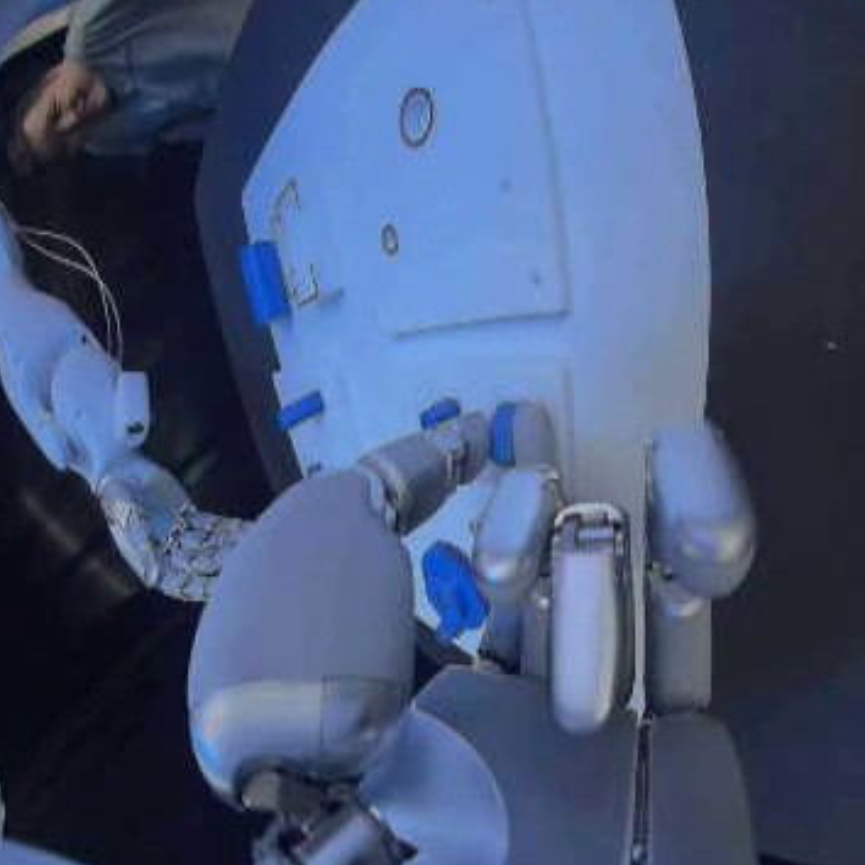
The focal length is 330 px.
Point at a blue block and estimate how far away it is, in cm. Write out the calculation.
Pixel: (260, 260)
Endpoints: (255, 243), (273, 319)
Size in the image = √((273 - 255)² + (319 - 243)²) = 78 px
Real size ≈ 6.0 cm
Depth = focal length · real size / size in the image = 330 · 6.0 / 78 = 25.4 cm
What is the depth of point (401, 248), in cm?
15.3
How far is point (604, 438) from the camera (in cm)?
13.0
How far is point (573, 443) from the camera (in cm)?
14.0
